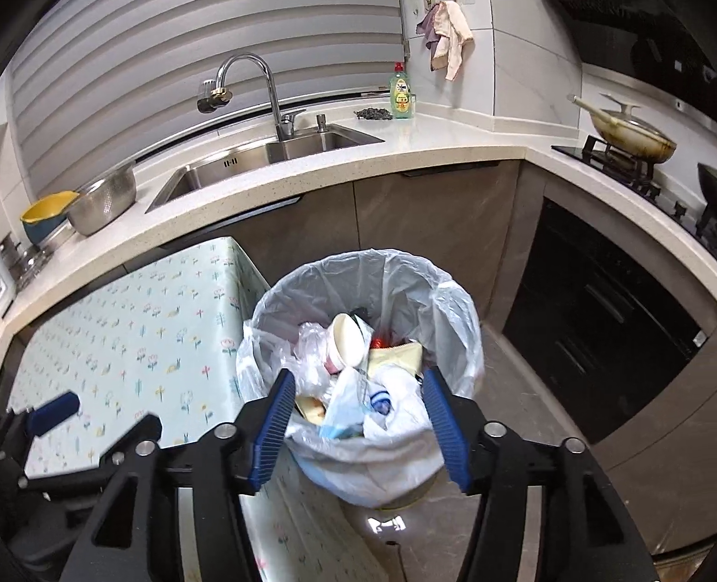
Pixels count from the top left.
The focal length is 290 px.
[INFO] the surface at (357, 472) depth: 23.1 cm.
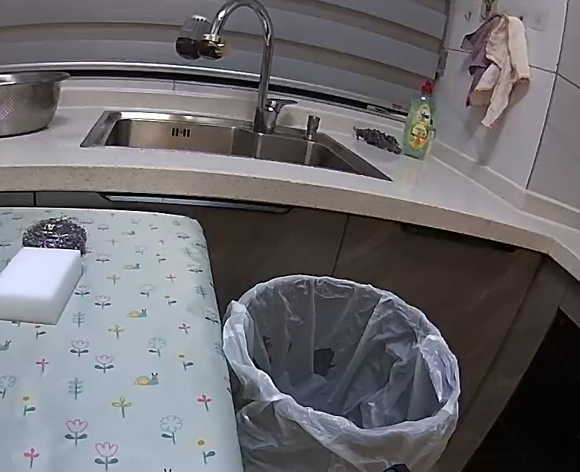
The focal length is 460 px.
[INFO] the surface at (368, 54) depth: 130.4 cm.
